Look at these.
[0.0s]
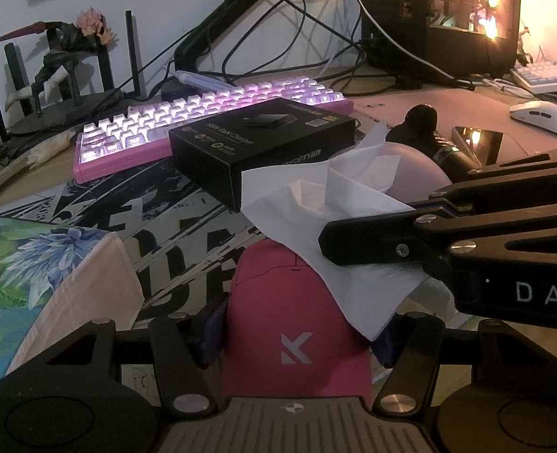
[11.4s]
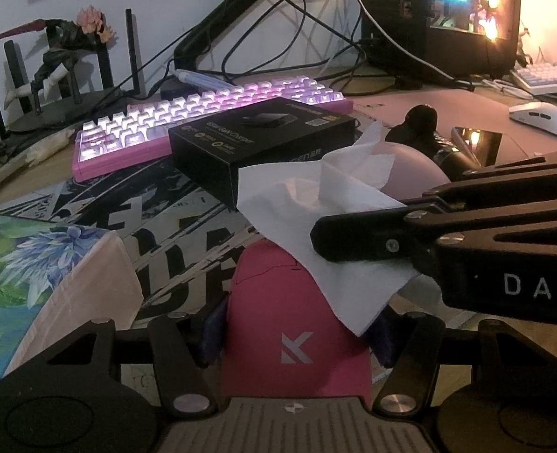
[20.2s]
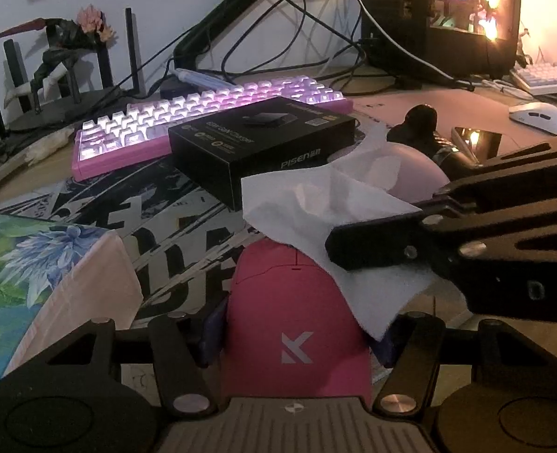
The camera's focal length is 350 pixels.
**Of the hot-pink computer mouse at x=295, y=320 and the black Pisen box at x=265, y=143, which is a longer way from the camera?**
black Pisen box

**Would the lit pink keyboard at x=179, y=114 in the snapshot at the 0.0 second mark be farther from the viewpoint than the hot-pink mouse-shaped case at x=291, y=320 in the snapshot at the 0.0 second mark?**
yes

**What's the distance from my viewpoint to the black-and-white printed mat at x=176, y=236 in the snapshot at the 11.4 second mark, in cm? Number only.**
22.4

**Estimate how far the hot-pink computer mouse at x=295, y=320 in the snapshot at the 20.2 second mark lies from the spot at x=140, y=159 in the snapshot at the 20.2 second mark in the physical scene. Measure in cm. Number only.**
25.4

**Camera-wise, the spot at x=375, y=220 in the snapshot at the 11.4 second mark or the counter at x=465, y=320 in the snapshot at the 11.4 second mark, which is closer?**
spot at x=375, y=220 in the snapshot at the 11.4 second mark

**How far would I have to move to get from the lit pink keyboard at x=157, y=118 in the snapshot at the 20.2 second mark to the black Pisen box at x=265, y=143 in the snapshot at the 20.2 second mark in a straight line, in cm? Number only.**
17.0

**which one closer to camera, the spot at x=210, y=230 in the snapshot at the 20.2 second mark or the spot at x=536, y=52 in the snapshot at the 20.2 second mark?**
spot at x=210, y=230 in the snapshot at the 20.2 second mark

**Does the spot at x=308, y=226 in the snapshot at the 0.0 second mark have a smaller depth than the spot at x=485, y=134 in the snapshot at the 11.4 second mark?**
yes

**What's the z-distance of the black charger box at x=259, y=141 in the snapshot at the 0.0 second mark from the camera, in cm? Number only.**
25.3

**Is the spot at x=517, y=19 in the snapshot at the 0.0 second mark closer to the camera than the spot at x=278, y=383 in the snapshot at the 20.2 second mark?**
no

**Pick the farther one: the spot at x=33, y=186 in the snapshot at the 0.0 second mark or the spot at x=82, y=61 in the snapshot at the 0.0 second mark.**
spot at x=82, y=61 in the snapshot at the 0.0 second mark

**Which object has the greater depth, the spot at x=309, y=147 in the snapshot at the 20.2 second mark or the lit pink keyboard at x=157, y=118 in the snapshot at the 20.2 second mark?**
lit pink keyboard at x=157, y=118 in the snapshot at the 20.2 second mark

